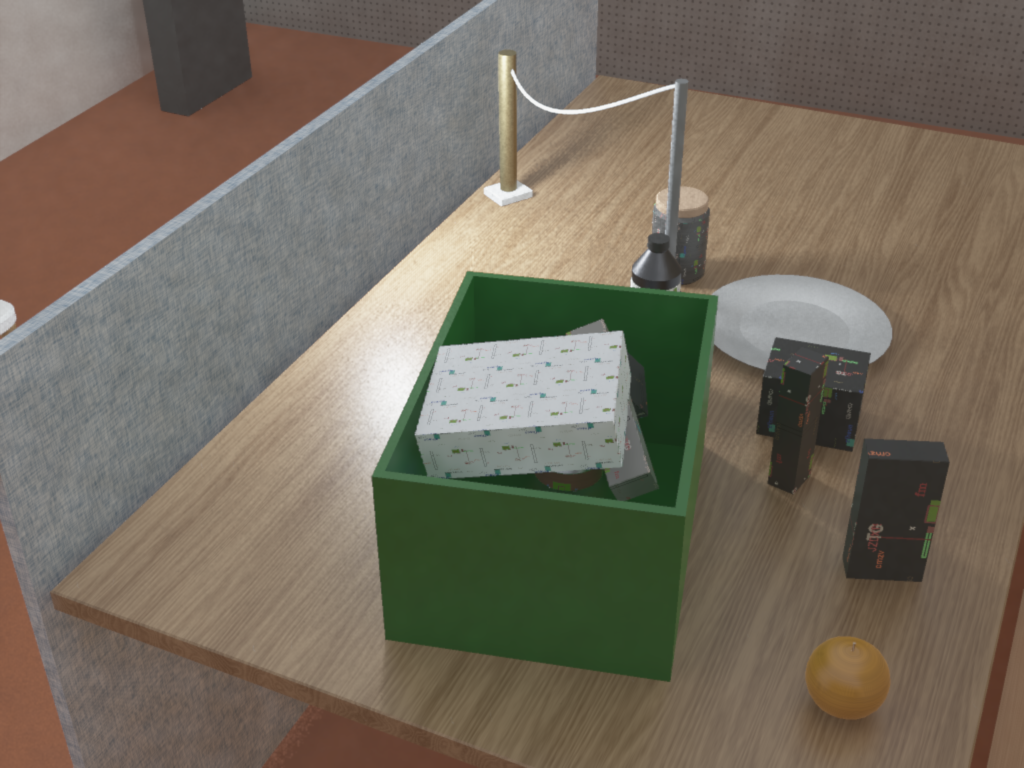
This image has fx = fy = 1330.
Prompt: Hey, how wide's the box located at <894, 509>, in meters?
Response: Probably around 0.09 m.

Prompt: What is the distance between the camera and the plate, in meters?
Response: About 1.91 m from the camera.

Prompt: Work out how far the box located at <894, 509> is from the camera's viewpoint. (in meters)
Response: 1.41 m.

